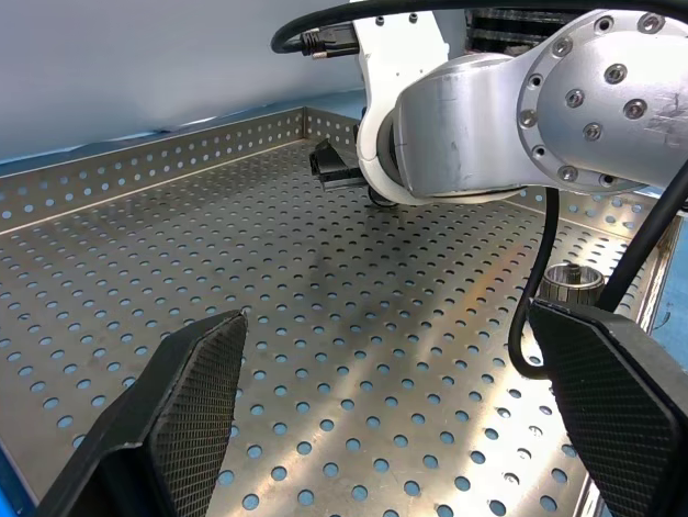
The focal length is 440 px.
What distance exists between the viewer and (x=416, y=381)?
10.48 inches

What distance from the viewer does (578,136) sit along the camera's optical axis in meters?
0.16

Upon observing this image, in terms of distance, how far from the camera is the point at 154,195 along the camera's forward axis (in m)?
0.44

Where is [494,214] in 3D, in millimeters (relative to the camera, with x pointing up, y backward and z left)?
(46, -453, -157)

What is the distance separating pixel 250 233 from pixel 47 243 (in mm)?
168

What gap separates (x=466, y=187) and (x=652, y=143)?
0.07 metres

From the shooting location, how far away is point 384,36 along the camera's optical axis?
0.24m

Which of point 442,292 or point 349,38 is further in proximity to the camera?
point 442,292

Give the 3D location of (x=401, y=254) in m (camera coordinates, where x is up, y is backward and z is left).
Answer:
(0.004, -0.380, -0.050)

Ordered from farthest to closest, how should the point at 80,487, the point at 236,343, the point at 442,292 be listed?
the point at 442,292
the point at 236,343
the point at 80,487

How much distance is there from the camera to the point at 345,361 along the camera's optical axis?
0.28 metres

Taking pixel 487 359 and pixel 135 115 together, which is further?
pixel 135 115

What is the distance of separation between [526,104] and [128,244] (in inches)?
12.97

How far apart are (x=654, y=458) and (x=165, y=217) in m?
0.41

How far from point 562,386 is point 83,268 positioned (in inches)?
13.92

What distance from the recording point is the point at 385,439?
236 millimetres

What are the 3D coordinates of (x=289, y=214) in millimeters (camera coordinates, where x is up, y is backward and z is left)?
(42, -421, 53)

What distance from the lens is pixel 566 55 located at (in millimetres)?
152

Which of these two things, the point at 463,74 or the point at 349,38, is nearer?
the point at 463,74

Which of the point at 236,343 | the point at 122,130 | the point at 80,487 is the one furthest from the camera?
the point at 122,130

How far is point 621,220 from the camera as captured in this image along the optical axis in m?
0.41

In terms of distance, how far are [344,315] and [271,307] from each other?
0.174ft

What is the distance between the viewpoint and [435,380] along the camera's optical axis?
267mm
